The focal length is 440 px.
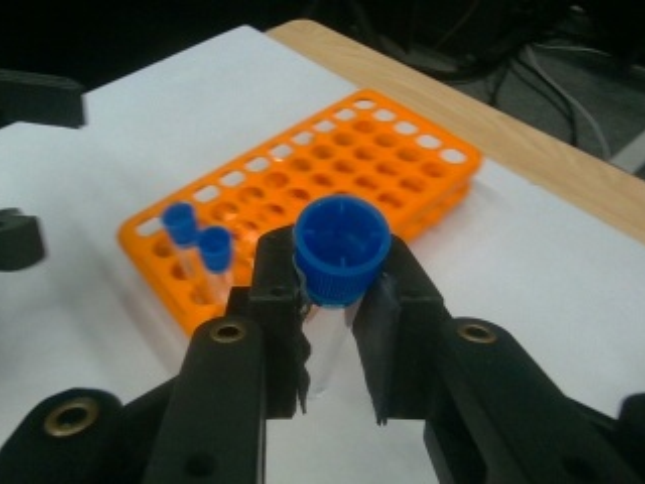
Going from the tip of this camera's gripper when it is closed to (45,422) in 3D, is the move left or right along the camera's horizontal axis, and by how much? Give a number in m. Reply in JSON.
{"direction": "left", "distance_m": 0.033}

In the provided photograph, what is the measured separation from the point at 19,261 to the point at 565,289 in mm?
323

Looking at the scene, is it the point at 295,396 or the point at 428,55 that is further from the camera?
the point at 428,55

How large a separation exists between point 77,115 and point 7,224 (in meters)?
0.102

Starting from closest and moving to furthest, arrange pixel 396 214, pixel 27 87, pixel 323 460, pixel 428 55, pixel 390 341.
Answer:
pixel 390 341
pixel 27 87
pixel 323 460
pixel 396 214
pixel 428 55

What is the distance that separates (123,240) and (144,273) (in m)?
0.029

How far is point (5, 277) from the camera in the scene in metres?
0.310

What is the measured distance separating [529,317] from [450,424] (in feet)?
0.843

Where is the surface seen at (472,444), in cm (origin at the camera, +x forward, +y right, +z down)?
(6.8, 2.2, 3.1)

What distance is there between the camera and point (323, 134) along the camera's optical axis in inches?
13.41

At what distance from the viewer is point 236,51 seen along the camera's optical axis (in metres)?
0.516

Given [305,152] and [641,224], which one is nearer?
[305,152]

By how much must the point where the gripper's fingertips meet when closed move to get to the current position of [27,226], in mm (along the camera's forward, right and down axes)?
(31, -102, -12)

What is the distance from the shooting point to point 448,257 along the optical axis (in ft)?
1.085

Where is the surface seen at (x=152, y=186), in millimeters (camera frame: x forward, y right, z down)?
(372, -150, -49)

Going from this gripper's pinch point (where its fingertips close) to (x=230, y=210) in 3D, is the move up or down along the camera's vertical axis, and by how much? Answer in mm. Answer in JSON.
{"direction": "up", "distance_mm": 28}

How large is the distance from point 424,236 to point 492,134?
0.591 ft

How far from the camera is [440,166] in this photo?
1.058 feet

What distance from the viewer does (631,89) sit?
158.4 cm

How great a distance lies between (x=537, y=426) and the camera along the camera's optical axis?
0.053m

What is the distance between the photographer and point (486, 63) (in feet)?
5.331

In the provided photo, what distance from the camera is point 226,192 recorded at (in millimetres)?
300

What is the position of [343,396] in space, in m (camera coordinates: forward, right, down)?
(0.264, 0.012, 0.092)

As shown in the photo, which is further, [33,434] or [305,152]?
[305,152]

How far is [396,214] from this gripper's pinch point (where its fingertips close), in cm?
18.7

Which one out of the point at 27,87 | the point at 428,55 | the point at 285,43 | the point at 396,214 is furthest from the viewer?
the point at 428,55

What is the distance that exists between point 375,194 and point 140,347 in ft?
0.616
